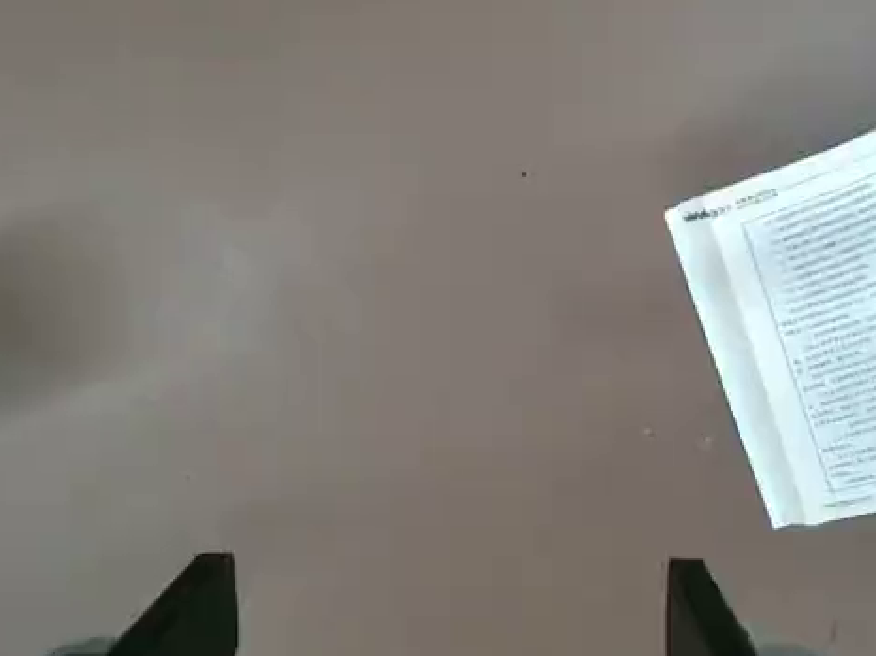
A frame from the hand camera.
whats the distance gripper tips -> the book at (x=869, y=319)
(in centimetres)
Around 38.9 centimeters.
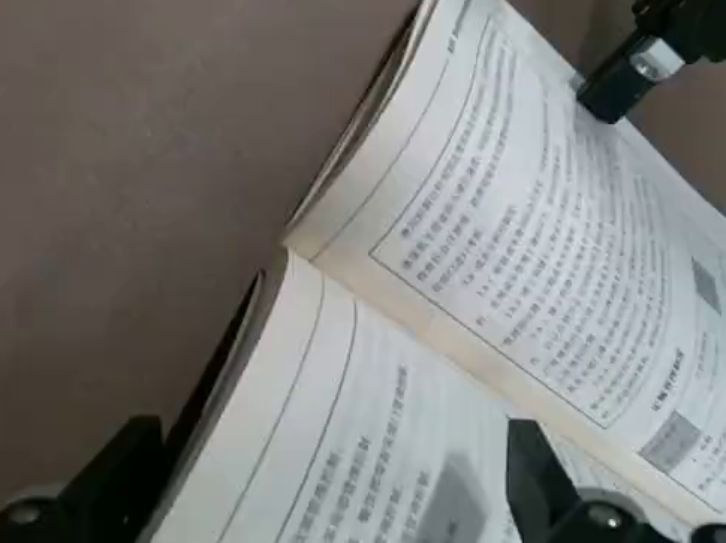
whats the distance gripper tips -> the book at (x=563, y=249)
(in centimetres)
Around 10.4 centimeters.
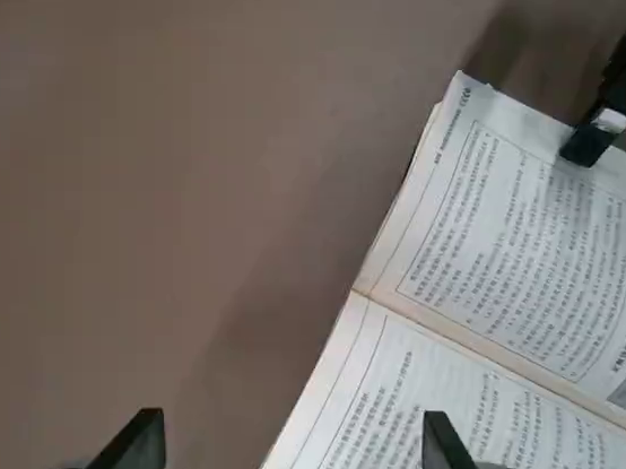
whats the distance gripper tips -> the book at (x=498, y=337)
(in centimetres)
Around 14.8 centimeters.
